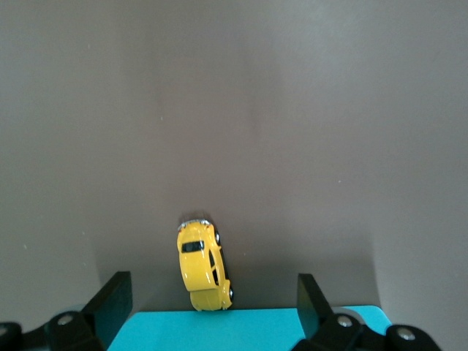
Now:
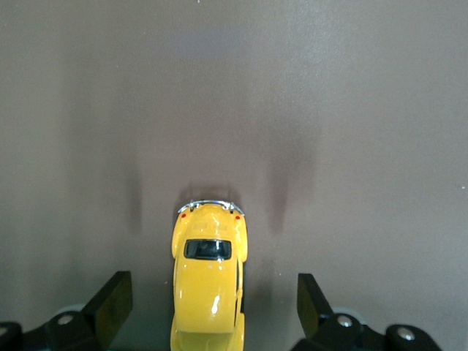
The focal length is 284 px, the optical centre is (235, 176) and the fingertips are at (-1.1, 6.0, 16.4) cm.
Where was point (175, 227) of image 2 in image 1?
[177, 237]
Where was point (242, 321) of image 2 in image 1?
[227, 281]
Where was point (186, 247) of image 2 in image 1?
[182, 247]
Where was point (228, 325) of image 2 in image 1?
[211, 284]
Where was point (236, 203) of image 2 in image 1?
[207, 219]
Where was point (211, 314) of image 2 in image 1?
[201, 279]
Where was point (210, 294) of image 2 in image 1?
[197, 269]
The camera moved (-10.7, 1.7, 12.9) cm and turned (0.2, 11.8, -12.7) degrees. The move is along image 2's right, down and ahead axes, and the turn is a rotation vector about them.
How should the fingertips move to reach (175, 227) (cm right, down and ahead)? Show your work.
In image 1: (177, 237)
Lens distortion: small
With the camera's turn undone = (177, 237) rotated by (-0.2, -11.8, 12.7) degrees = (99, 220)
Parallax in x = 99 - 175 = -76 px
Pixels from centre = 99 - 235 = -136 px
Depth = (focal length * move right - pixels from centre * move ahead) / parallax = (284 * (-10.7) - (-136) * 12.9) / (-76) = (-3038.8 - (-1754.4)) / (-76) = -1284.4 / (-76) = 16.9 cm
Right of the camera = (x - centre x) * depth / focal length = (175 - 235) * 16.9 / 284 = -3.6 cm
Down from the camera = (y - centre y) * depth / focal length = (227 - 176) * 16.9 / 284 = 3.0 cm
From the fingertips = (right, down, depth) - fingertips = (-3.6, 3.0, 16.9) - (-1.1, 6.0, 16.4) = (-2.5, -3.0, 0.5) cm
Between the fingers? no
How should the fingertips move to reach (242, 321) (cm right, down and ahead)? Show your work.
In image 1: (227, 281)
Lens distortion: small
With the camera's turn undone = (227, 281) rotated by (-0.2, -11.8, 12.7) degrees = (143, 275)
Parallax in x = 143 - 242 = -99 px
Pixels from centre = 143 - 235 = -92 px
Depth = (focal length * move right - pixels from centre * move ahead) / parallax = (284 * (-10.7) - (-92) * 12.9) / (-99) = (-3038.8 - (-1186.8)) / (-99) = -1852 / (-99) = 18.7 cm
Right of the camera = (x - centre x) * depth / focal length = (242 - 235) * 18.7 / 284 = 0.5 cm
Down from the camera = (y - centre y) * depth / focal length = (321 - 176) * 18.7 / 284 = 9.5 cm
From the fingertips = (right, down, depth) - fingertips = (0.5, 9.5, 18.7) - (-1.1, 6.0, 16.4) = (1.6, 3.5, 2.3) cm
Between the fingers? no
